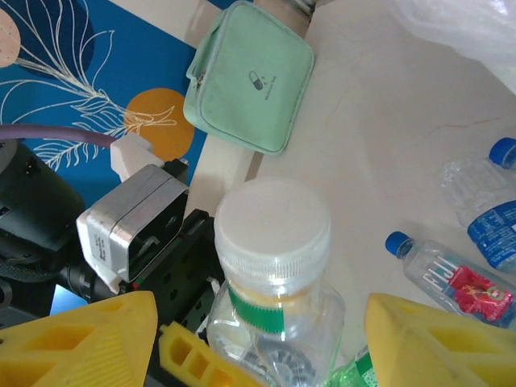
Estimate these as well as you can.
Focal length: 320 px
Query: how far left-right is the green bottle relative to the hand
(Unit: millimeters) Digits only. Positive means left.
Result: -118
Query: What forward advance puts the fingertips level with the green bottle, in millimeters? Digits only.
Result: 171
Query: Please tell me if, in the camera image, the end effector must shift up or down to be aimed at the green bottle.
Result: down
